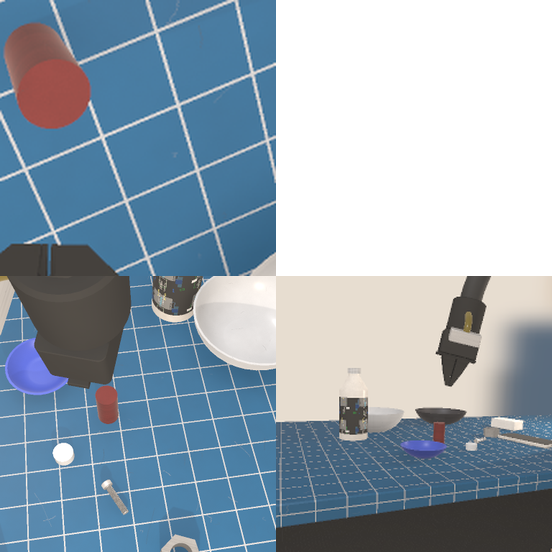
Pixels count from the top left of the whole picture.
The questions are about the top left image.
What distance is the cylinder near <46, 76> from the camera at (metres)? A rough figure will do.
0.18m

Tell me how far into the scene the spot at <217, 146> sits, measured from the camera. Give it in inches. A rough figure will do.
11in

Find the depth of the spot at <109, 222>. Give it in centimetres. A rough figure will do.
28cm

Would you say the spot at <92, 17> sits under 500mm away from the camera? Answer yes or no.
yes

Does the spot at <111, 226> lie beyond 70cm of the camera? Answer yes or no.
no

